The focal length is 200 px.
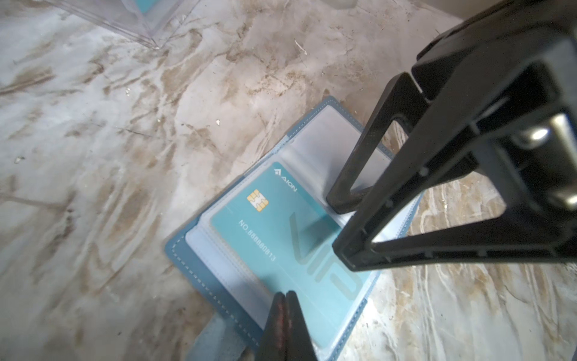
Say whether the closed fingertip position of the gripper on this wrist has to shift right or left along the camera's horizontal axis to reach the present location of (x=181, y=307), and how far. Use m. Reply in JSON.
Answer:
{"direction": "left", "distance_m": 0.051}

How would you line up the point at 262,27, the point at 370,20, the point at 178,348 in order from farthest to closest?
the point at 370,20 → the point at 262,27 → the point at 178,348

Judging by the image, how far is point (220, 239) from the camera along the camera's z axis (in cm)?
10.9

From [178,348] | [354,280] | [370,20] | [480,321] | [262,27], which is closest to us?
[178,348]

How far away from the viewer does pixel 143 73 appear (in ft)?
0.46

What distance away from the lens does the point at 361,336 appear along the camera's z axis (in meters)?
0.12

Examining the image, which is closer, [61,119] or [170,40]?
[61,119]

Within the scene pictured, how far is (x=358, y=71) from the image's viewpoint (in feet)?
0.64

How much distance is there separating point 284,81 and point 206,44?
68 millimetres

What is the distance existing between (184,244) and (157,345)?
0.04 meters

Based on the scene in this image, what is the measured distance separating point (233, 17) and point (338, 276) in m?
0.21

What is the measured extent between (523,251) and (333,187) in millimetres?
81

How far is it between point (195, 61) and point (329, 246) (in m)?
0.16

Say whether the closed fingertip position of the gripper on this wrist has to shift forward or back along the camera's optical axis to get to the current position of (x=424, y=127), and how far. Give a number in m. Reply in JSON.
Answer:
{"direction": "back", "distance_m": 0.030}

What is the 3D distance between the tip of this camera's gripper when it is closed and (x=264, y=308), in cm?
1.5

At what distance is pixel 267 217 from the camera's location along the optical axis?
118 millimetres

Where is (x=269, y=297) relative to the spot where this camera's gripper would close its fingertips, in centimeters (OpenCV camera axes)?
(-0.7, 0.1, 1.2)

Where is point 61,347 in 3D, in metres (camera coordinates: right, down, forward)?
(-0.096, 0.063, 0.087)

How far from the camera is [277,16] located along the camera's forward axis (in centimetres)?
19.4

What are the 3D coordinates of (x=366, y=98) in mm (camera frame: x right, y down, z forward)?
(74, -77, 185)

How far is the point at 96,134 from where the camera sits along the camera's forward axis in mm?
119

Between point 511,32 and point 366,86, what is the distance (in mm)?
148

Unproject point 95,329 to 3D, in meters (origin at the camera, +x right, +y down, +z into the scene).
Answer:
(-0.086, 0.059, 0.091)

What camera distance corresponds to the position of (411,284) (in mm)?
135

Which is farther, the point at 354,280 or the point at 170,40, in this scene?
the point at 170,40

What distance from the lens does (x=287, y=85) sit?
16.7 centimetres
